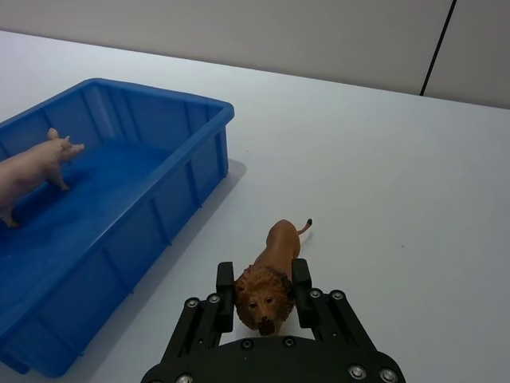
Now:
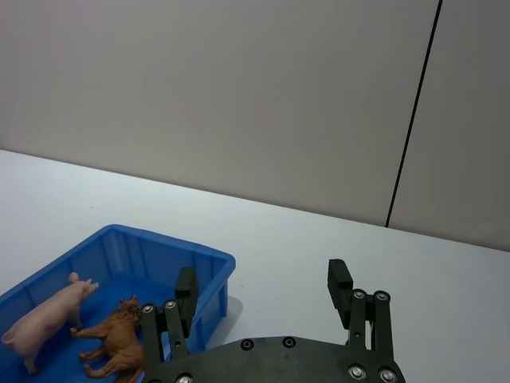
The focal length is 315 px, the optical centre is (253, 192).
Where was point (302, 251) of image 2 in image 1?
[318, 117]
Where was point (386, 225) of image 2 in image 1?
[421, 93]
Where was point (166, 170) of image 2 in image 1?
[165, 39]
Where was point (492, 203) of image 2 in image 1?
out of view
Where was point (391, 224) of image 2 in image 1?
[428, 92]
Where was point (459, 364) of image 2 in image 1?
[497, 224]
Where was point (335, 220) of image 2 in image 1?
[360, 87]
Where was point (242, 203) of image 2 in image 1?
[252, 72]
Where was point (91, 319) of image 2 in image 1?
[79, 179]
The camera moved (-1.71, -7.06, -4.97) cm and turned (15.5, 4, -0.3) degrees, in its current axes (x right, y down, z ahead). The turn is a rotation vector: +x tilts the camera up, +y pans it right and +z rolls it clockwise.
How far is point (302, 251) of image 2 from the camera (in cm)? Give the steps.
Match in image 1: (318, 117)
Lens distortion: small
Corrected for the turn = (318, 117) rotated by (-15.5, -4, 0.3) degrees = (294, 204)
Disparity in y = 204 - 251 = -47 px
Pixels from centre = 204 - 192 = 12 px
Depth = (focal length * move down - pixels from centre * move ahead) / disparity = (315 * (-7.06) - 12 * (-4.97)) / (-47) = (-2223.9 - (-59.64)) / (-47) = -2164.26 / (-47) = 46.0 cm
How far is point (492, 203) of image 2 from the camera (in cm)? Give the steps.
Match in image 1: out of view, so can't triangulate
Estimated depth: about 44.4 cm
